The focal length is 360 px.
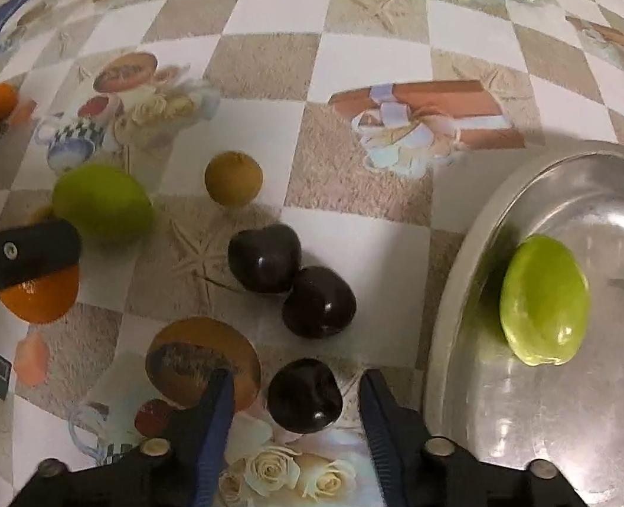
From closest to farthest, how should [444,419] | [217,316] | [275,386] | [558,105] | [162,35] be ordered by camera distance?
[444,419], [275,386], [217,316], [558,105], [162,35]

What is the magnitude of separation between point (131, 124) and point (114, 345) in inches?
5.08

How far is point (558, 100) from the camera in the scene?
176 mm

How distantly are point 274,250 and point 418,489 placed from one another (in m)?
0.10

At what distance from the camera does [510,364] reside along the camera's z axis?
0.13 meters

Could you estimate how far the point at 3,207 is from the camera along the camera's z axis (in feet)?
0.60

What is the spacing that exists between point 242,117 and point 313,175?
5.4cm

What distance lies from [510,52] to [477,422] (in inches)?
8.79

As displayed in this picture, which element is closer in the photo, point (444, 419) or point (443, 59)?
point (444, 419)

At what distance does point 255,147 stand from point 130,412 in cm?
14.1

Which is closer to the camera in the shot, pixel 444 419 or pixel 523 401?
pixel 444 419

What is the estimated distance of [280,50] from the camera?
0.20 meters

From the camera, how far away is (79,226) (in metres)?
0.14

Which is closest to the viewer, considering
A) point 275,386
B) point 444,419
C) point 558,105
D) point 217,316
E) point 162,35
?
point 444,419

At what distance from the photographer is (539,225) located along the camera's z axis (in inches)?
5.62

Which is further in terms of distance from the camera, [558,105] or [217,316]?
[558,105]

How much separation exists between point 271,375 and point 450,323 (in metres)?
0.07

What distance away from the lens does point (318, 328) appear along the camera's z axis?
0.429ft

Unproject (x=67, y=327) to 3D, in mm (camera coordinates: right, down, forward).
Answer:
(-126, 36, 153)

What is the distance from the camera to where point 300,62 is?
0.19 metres

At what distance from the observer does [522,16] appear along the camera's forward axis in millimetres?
203

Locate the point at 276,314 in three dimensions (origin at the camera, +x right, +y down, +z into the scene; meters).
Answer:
(-0.015, 0.025, 0.149)

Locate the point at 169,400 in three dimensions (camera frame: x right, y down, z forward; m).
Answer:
(-0.062, 0.063, 0.139)
